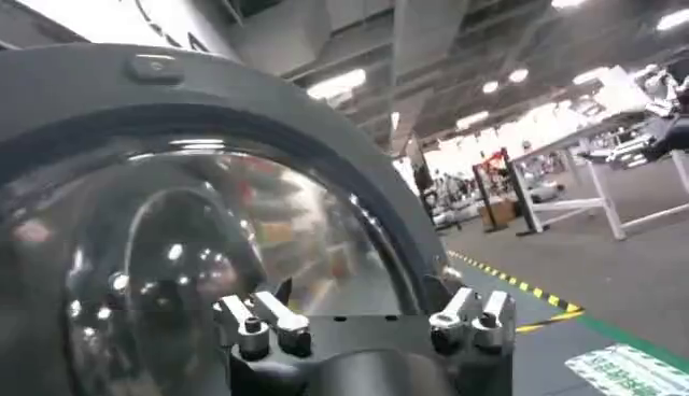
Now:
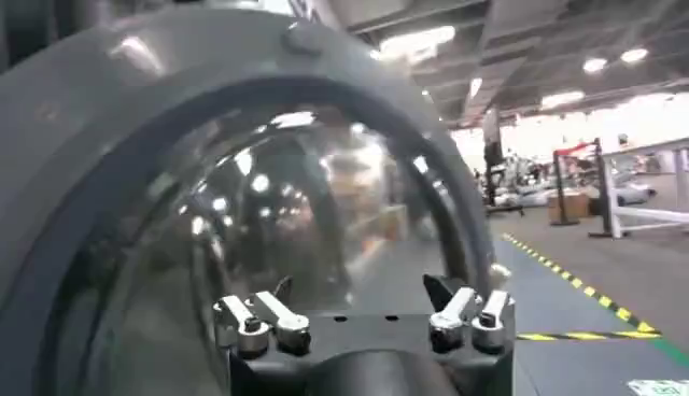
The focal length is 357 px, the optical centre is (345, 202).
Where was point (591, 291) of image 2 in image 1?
[525, 285]
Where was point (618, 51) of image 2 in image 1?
[506, 73]
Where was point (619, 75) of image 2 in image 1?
[512, 93]
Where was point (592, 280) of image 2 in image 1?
[525, 275]
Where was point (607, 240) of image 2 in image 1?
[532, 236]
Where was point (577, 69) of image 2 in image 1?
[477, 92]
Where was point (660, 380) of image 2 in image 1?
[589, 352]
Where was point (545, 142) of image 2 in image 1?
[465, 160]
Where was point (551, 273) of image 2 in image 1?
[491, 277]
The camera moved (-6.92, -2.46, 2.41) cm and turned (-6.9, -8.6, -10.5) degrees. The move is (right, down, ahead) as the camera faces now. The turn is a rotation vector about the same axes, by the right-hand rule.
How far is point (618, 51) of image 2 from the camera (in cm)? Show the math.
Match in image 1: (506, 73)
Lens distortion: small
With the camera's turn undone = (506, 73) rotated by (6.9, 8.6, 10.5) degrees = (615, 50)
Parallax in x = 615 - 618 = -3 px, too small to triangulate
Depth by eye ≈ 776.1 cm
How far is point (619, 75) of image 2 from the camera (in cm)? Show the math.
Match in image 1: (512, 93)
Lens distortion: small
With the camera's turn undone = (512, 93) rotated by (6.9, 8.6, 10.5) degrees = (616, 74)
Parallax in x = 616 - 619 = -3 px, too small to triangulate
Depth by eye ≈ 765.1 cm
